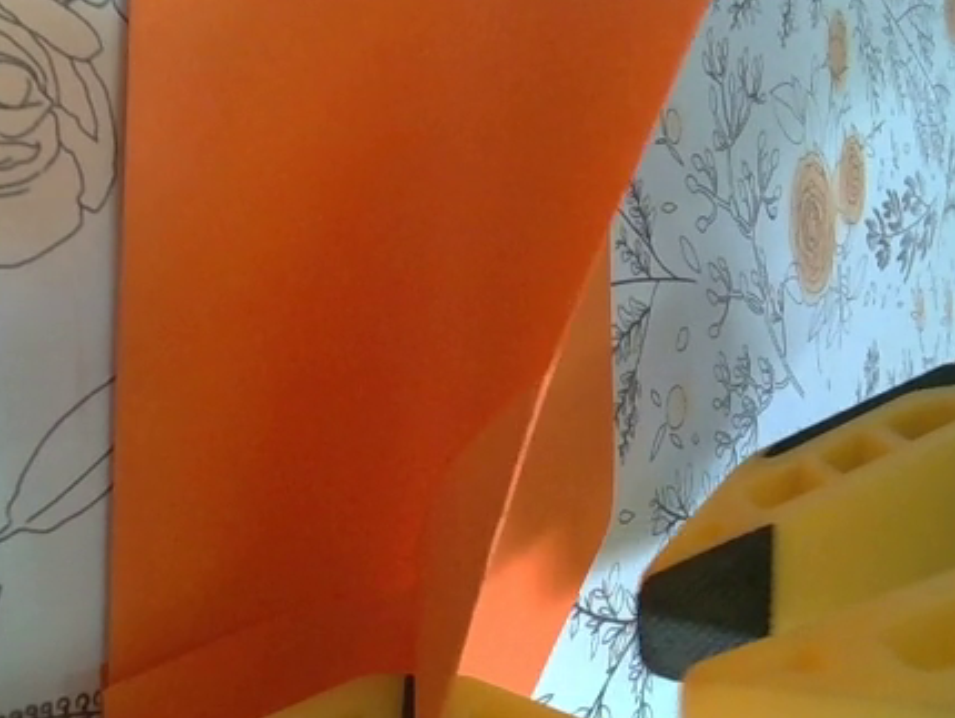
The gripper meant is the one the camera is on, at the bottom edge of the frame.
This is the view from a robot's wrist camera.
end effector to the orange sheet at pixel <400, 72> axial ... 3.5 cm
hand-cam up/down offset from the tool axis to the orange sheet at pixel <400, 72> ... up 6.2 cm
